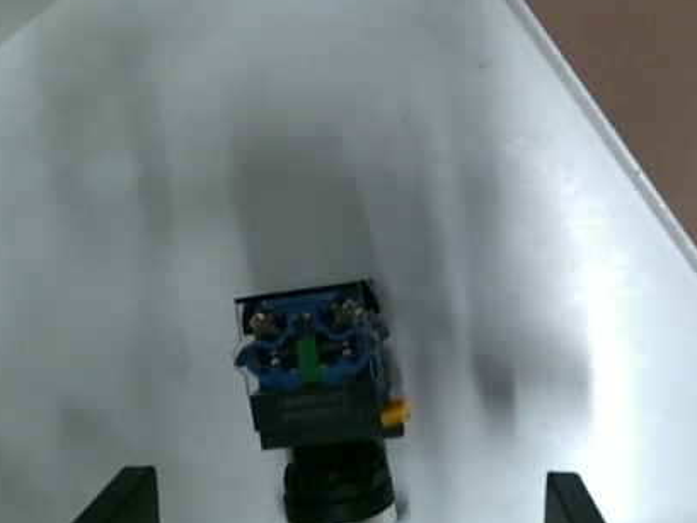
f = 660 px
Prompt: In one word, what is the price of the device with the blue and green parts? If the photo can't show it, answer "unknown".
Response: Unknown

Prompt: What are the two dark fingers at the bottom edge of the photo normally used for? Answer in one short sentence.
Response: They are used to grip and hold objects.

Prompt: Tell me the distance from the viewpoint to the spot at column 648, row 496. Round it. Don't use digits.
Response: Nineteen centimetres

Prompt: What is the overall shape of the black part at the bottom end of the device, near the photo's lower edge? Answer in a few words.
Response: Round, like a short cylinder

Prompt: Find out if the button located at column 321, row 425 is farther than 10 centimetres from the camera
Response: Yes

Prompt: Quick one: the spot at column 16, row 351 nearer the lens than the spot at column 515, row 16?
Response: No

